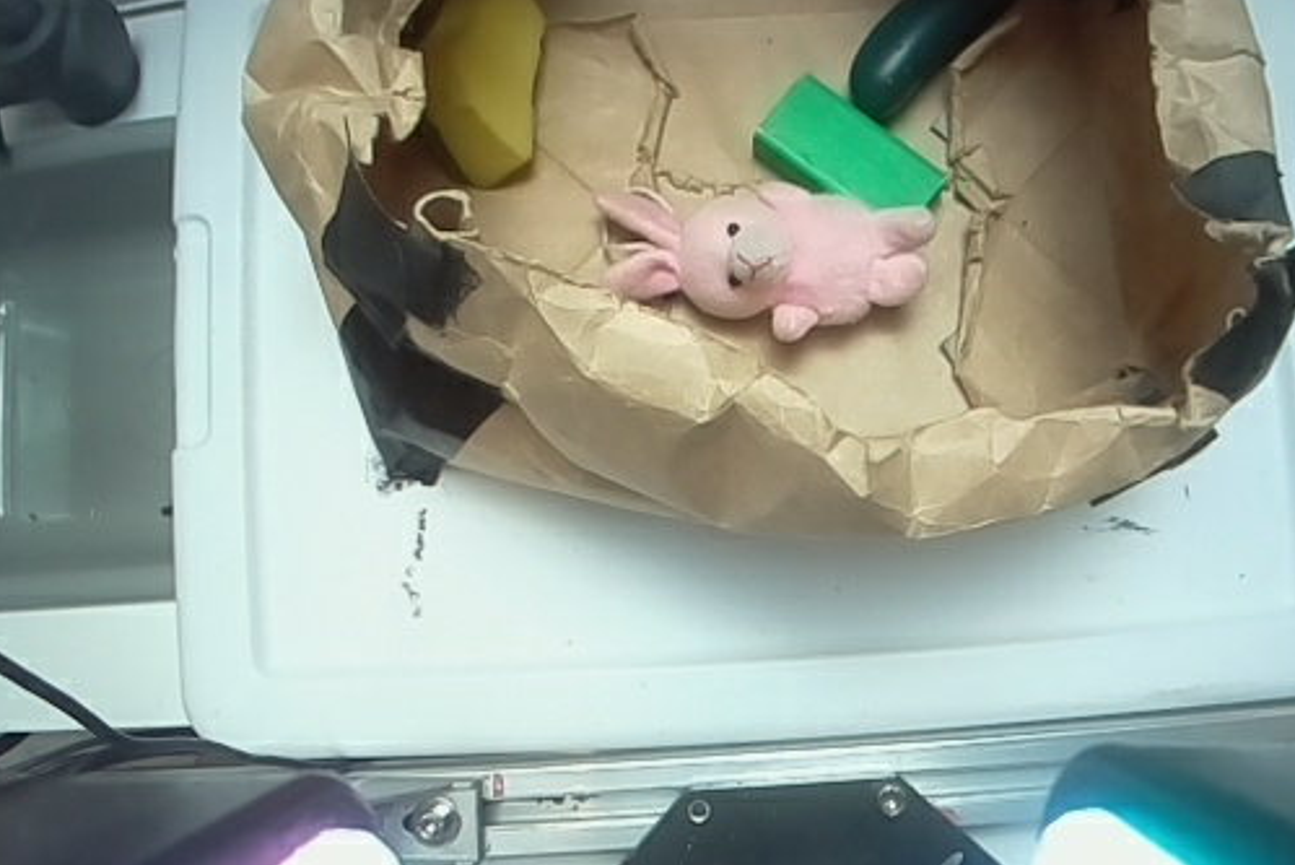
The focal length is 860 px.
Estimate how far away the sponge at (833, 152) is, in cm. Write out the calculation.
True size ~ 5.8 cm
Opposite edges: (774, 110), (913, 210)
Size in pixels = sqrt((913 - 774)**2 + (210 - 110)**2) = 171 px
Depth = focal length * true size / size in pixels = 860 * 5.8 / 171 = 29.2 cm
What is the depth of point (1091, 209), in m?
0.28
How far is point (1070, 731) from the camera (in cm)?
29.2
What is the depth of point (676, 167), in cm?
29.5
